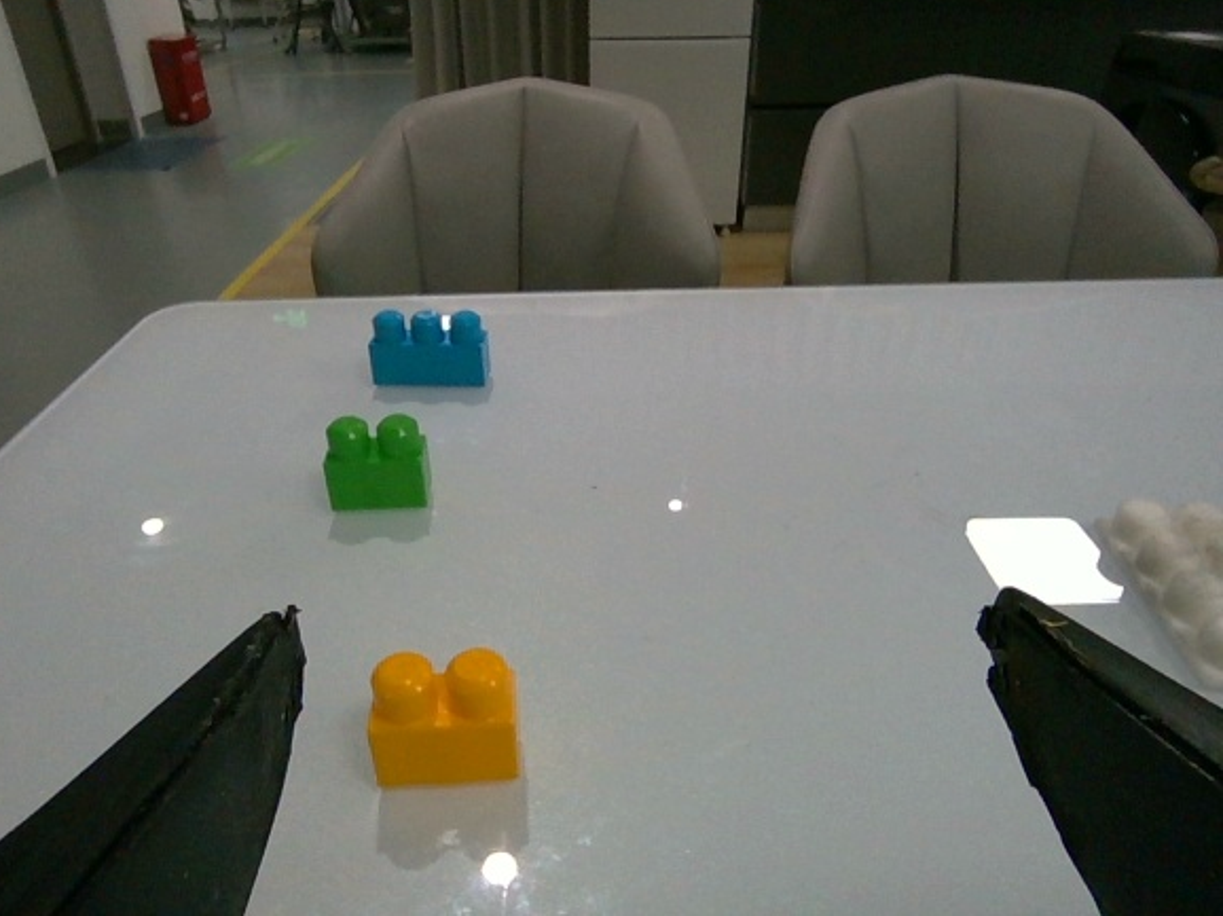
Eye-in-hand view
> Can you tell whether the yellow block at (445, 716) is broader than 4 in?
no
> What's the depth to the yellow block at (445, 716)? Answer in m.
0.356
